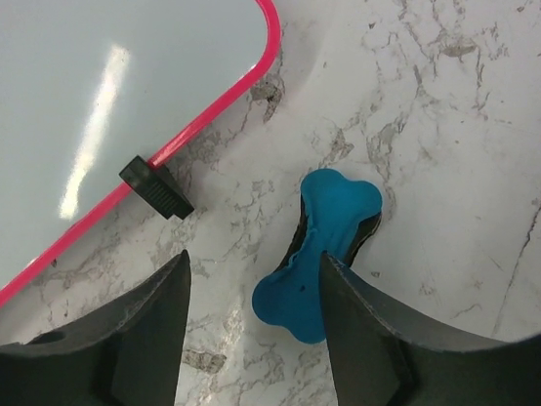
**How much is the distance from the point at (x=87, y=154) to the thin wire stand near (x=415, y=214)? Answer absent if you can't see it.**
absent

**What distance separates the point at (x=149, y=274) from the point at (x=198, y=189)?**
about 2.1 inches

